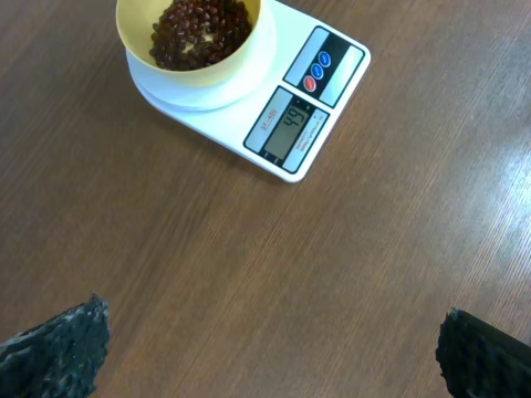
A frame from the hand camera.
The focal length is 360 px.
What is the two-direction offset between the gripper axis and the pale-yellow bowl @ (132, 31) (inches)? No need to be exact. left 5 in, then up 3 in
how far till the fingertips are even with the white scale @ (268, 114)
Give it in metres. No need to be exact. 0.26 m
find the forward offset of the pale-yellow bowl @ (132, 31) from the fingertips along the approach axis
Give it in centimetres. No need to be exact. 26 cm
